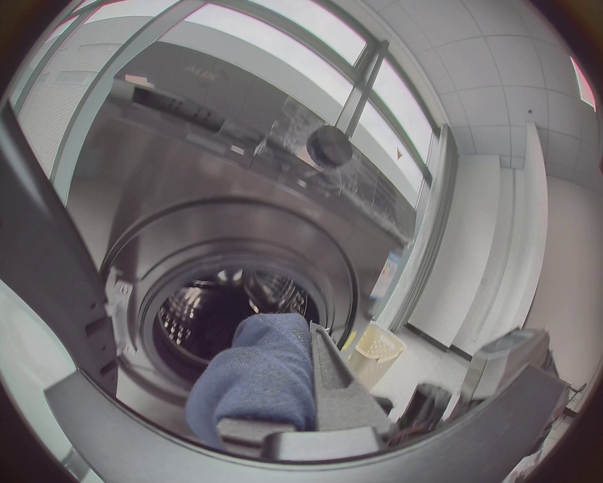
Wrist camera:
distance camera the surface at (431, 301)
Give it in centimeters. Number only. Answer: 173.1
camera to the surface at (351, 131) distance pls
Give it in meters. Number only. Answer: 0.951
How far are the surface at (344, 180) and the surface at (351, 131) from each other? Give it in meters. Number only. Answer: 1.021
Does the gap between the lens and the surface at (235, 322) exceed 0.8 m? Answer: no
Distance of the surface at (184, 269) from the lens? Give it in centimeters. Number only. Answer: 16.4
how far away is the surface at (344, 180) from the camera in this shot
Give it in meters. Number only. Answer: 0.218
